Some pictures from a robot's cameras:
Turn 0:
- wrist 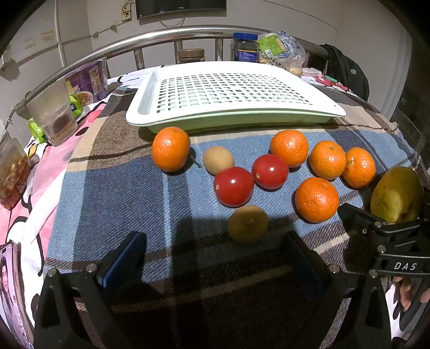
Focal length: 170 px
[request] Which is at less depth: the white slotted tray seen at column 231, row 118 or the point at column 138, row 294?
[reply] point at column 138, row 294
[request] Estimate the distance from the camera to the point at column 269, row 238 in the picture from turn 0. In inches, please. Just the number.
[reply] 4.3
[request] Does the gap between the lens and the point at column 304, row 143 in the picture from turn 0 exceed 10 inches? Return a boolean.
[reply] false
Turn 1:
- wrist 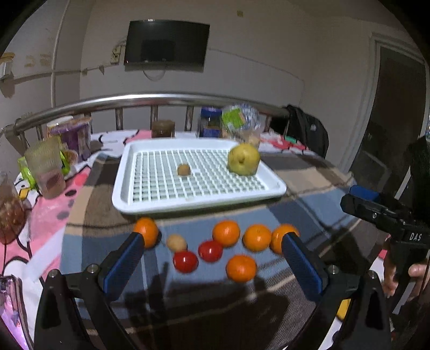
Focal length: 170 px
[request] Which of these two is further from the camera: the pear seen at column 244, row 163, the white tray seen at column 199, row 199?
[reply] pear
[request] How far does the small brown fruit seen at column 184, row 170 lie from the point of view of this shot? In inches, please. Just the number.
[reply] 12.5
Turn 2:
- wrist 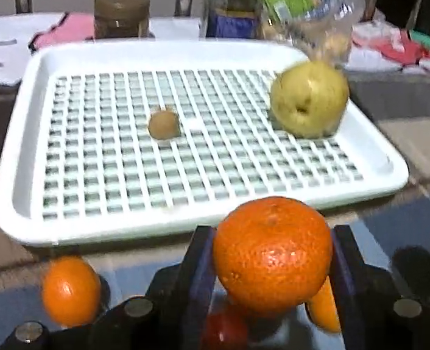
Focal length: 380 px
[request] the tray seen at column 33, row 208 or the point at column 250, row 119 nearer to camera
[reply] tray seen at column 33, row 208
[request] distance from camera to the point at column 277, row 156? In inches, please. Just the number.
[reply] 12.5
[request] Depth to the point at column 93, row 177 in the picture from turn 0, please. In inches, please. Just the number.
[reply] 5.5
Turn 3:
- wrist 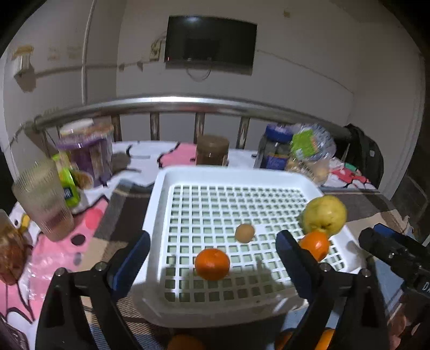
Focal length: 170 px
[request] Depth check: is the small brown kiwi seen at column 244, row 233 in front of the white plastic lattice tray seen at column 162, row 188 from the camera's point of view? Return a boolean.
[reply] true
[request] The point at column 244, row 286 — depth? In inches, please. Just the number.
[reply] 6.3
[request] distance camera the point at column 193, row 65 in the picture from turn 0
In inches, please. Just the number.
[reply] 11.5
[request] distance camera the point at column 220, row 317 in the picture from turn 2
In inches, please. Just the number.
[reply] 7.5
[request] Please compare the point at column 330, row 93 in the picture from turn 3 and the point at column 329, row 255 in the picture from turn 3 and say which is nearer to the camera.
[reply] point at column 329, row 255 in the picture from turn 3
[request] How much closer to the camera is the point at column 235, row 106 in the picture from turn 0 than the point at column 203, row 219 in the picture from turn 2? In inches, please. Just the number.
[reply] 3.0
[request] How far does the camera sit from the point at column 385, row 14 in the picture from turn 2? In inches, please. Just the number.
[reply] 31.4
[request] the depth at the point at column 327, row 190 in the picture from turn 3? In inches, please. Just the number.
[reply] 14.3
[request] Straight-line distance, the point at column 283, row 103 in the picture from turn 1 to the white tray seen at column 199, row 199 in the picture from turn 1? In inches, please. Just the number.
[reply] 84.5
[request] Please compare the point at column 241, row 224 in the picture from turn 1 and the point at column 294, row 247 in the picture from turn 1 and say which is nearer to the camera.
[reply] point at column 294, row 247 in the picture from turn 1
